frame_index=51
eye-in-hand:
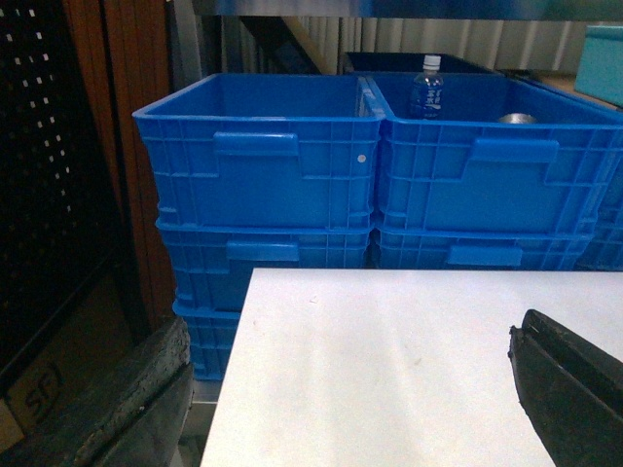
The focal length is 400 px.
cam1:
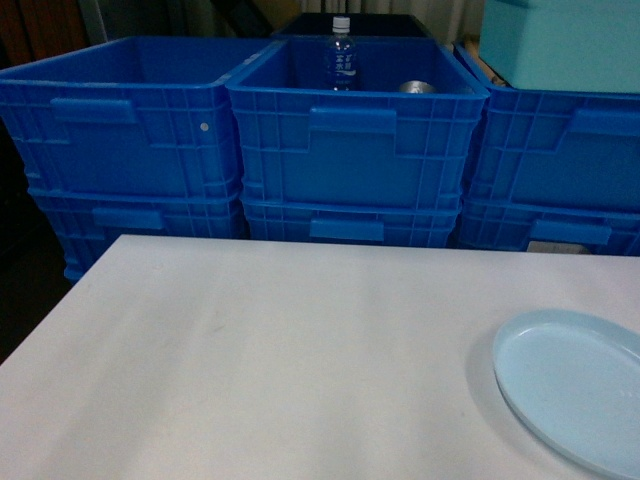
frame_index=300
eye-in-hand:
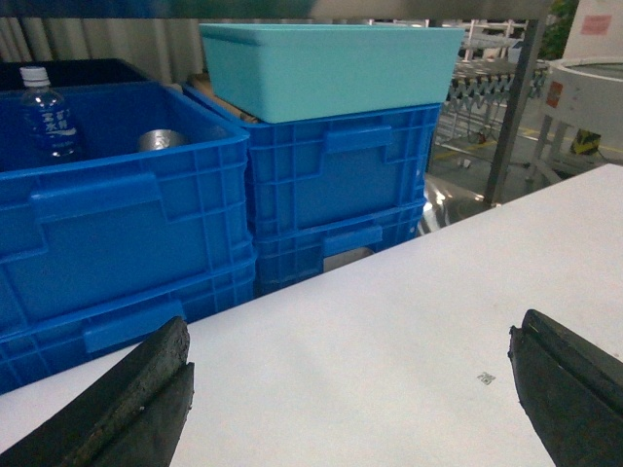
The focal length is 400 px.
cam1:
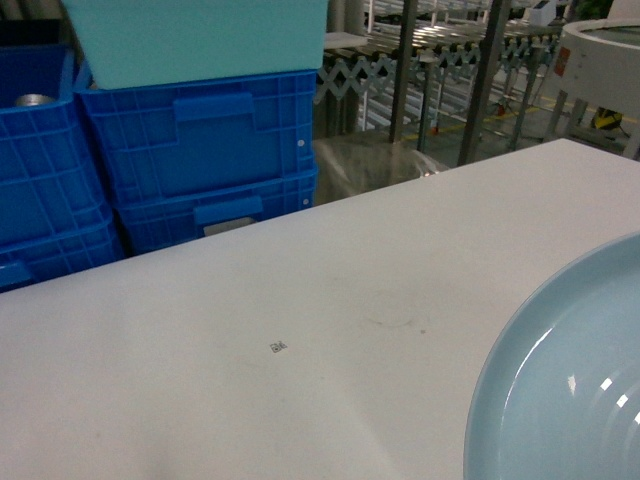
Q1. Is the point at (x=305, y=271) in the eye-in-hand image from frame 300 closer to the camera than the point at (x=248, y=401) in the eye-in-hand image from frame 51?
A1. No

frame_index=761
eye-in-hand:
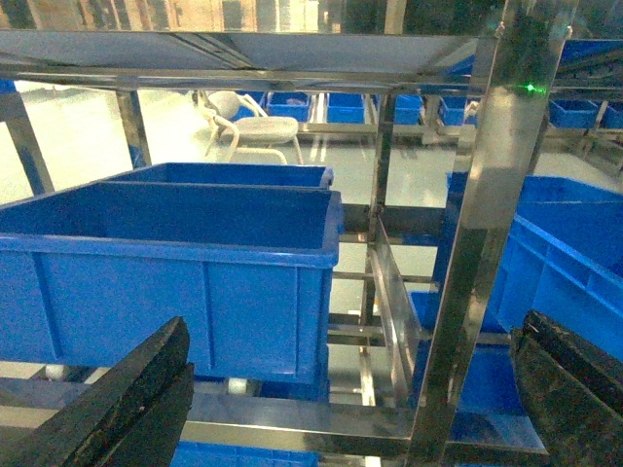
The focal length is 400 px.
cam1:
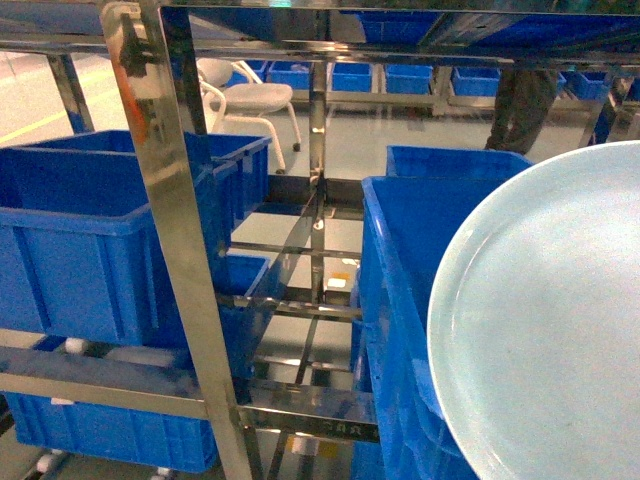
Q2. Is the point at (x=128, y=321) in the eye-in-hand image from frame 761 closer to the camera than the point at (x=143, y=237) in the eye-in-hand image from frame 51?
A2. Yes

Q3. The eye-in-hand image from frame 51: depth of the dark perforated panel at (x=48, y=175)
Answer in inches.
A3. Roughly 30.9 inches

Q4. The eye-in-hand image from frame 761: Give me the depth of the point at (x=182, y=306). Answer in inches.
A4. Roughly 17.2 inches

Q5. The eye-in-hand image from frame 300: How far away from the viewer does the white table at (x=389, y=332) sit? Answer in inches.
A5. Roughly 18.2 inches

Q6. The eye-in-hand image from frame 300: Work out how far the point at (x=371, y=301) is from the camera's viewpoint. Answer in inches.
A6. Roughly 20.1 inches

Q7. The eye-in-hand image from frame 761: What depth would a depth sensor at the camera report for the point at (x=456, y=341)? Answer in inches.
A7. Roughly 13.4 inches

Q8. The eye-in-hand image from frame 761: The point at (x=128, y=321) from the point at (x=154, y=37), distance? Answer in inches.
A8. Roughly 12.2 inches

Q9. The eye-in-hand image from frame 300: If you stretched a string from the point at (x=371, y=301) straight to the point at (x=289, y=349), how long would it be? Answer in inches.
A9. Roughly 5.2 inches

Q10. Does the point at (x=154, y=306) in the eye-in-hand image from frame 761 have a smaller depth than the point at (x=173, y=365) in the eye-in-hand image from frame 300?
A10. No

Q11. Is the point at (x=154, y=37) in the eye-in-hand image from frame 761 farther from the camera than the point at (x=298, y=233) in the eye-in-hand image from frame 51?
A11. No

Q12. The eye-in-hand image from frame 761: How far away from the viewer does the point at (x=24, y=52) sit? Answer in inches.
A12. Roughly 16.0 inches

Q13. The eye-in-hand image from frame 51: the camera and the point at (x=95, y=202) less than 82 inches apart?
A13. Yes

